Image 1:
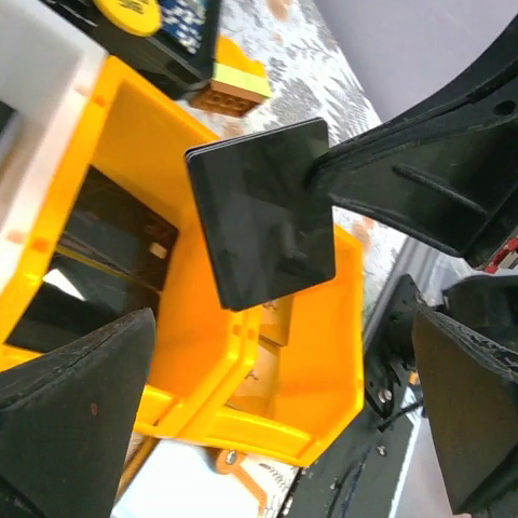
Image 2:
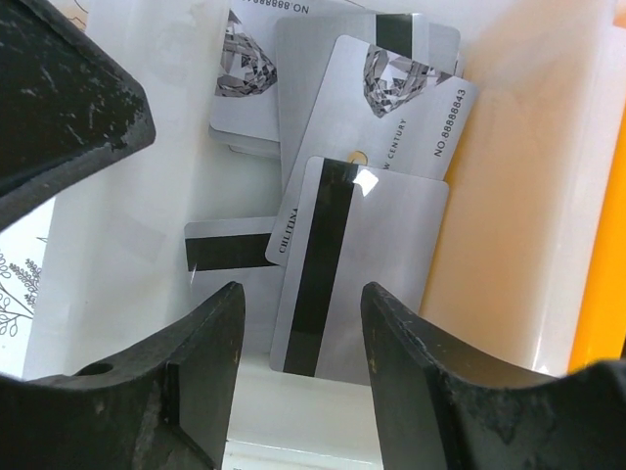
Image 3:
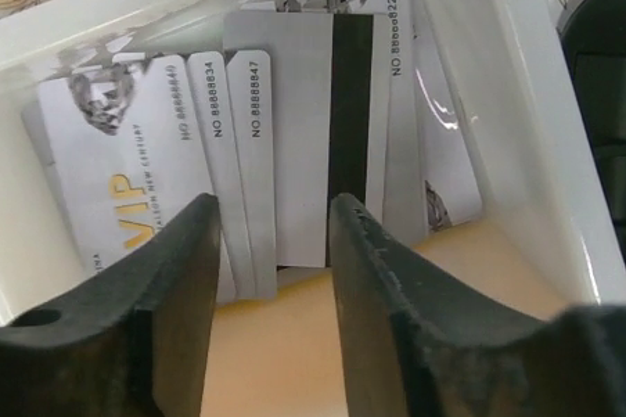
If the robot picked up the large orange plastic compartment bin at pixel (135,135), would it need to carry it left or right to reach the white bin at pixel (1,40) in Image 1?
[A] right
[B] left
B

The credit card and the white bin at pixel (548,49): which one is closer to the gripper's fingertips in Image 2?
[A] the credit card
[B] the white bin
A

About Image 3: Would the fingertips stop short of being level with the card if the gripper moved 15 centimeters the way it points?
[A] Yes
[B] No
B

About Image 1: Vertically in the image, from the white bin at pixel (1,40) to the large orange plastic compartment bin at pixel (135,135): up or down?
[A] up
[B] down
B

